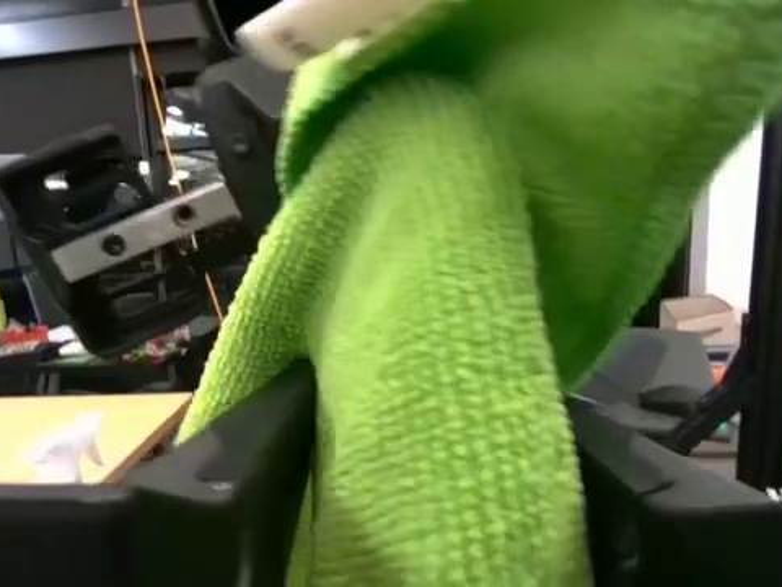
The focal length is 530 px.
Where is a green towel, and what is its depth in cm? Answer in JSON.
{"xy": [507, 144], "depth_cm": 8.2}
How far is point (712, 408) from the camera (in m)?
0.549
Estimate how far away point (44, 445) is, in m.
0.427
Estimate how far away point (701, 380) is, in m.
0.996
